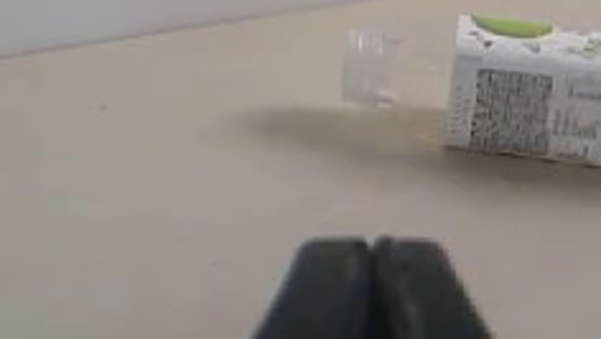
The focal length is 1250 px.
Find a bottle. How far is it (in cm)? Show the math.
Pixel: (553, 95)
Edge pixels: (511, 153), (528, 24)
Size in pixels = sqrt((528 - 511)**2 + (153 - 24)**2) = 130 px
True size ~ 6.7 cm
Depth = focal length * true size / size in pixels = 1250 * 6.7 / 130 = 64.4 cm
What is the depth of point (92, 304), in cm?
50.9
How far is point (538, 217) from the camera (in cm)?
59.6
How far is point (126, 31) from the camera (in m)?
0.74
